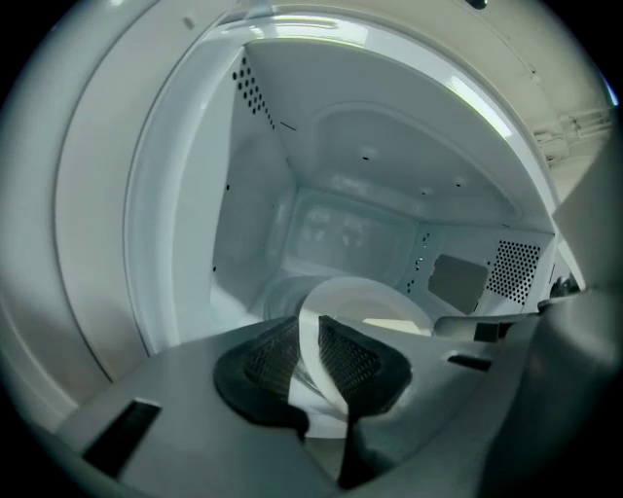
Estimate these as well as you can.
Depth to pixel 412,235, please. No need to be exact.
0.29 m.
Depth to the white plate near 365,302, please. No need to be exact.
0.15 m.
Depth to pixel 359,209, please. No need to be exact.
0.29 m.
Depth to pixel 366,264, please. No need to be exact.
0.32 m.
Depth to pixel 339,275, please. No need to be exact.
0.32 m.
